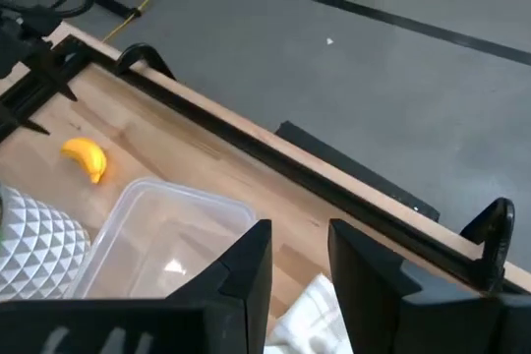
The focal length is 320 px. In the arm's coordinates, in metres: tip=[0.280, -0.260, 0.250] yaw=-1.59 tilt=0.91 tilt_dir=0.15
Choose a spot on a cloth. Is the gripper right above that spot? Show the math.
Cloth: at (310, 328)
Going straight down, the gripper lands at: (336, 318)
Error right in the picture ≈ -0.025 m
Error up in the picture ≈ -0.010 m
Picture right, in the arm's axes = (cos(yaw), sin(yaw)) = (cos(-1.59), sin(-1.59)) = (-0.019, -1.000)
Picture up, in the arm's axes = (-sin(yaw), cos(yaw)) = (1.000, -0.019)
Move = error right × picture right + error up × picture up = -0.025 × (-0.019, -1.000) + (-0.010) × (1.000, -0.019) = (-0.010, 0.025) m
Goal = tip + move = (0.280, -0.260) + (-0.010, 0.025) = (0.270, -0.235) m
Distance to move = √((-0.010)² + 0.025²) = 0.027 m
Lined up (within 0.02 m)? 0.027 ≥ 0.02, so no
